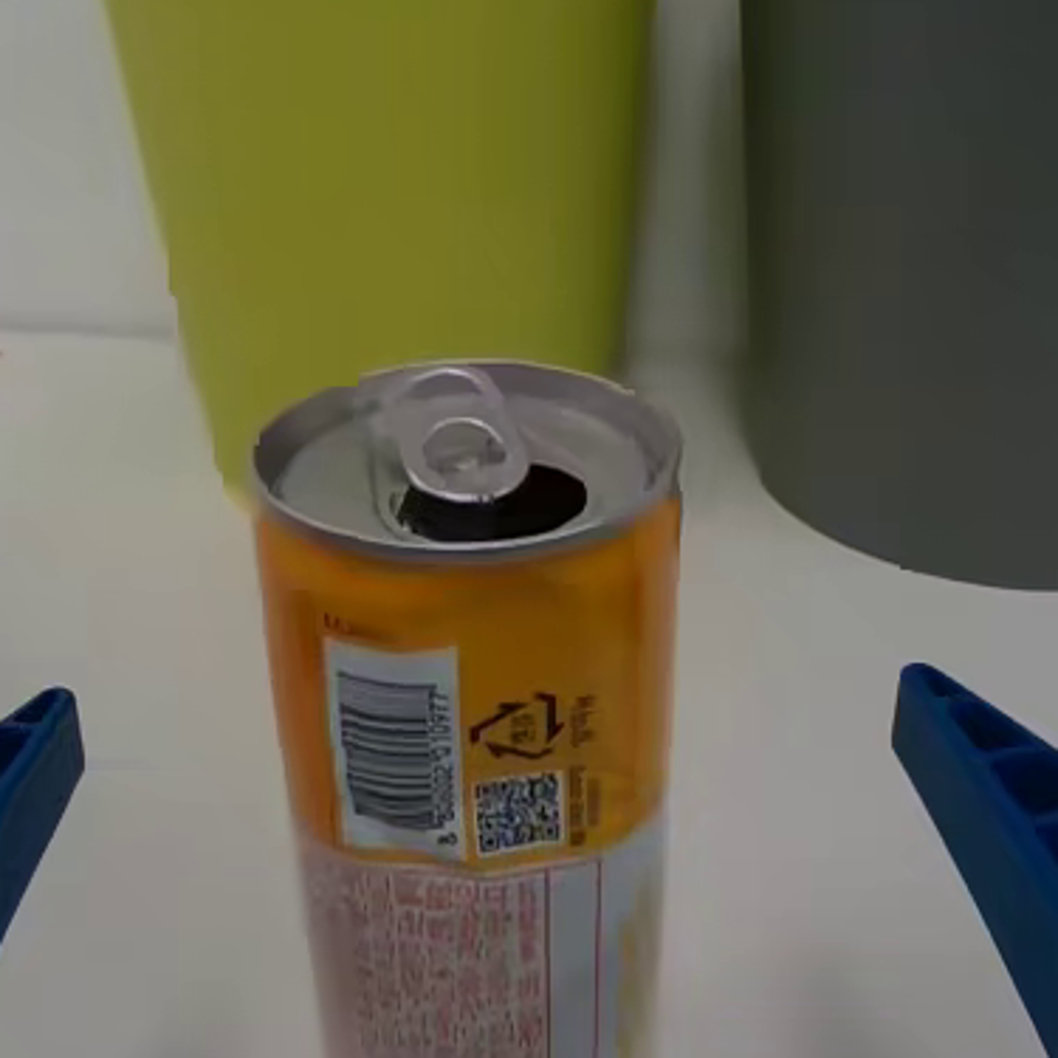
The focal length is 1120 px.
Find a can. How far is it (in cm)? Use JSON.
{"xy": [466, 627], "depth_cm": 11.4}
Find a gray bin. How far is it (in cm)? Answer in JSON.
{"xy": [957, 38], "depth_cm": 27.4}
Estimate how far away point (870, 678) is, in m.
0.298
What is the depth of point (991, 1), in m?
0.267
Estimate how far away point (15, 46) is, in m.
0.527
